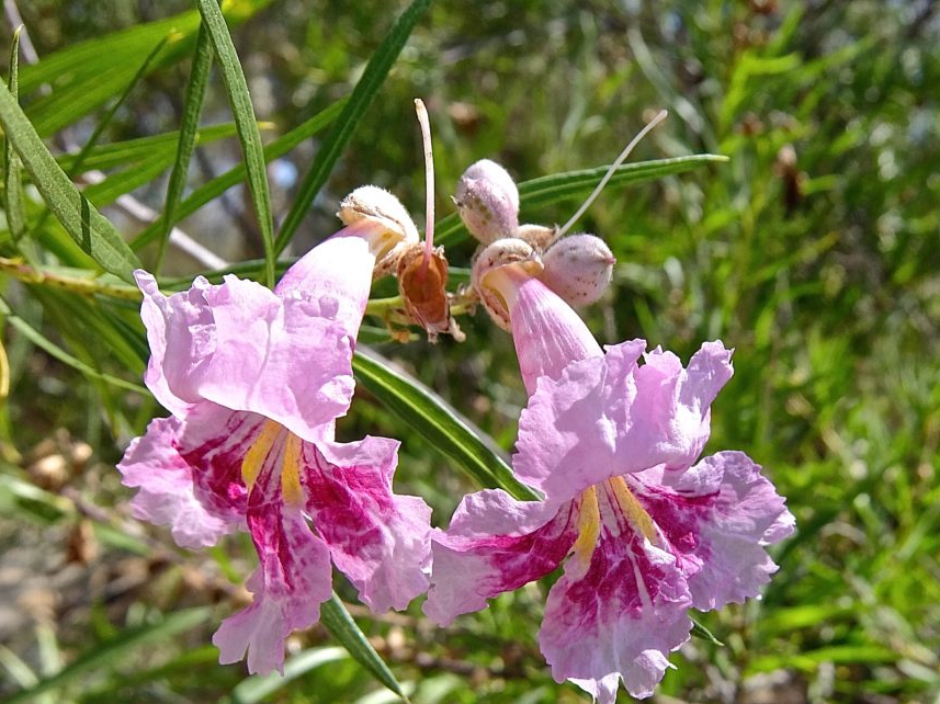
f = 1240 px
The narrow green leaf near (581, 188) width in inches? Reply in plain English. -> It's about 0.1 in across.
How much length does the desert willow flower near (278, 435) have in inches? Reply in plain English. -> I'd put the desert willow flower near (278, 435) at 1.6 in.
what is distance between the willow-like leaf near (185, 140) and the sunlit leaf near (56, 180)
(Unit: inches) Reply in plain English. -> Roughly 0.7 in in a straight line.
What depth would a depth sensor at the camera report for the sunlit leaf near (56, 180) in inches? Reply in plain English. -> About 4.1 in from the camera.
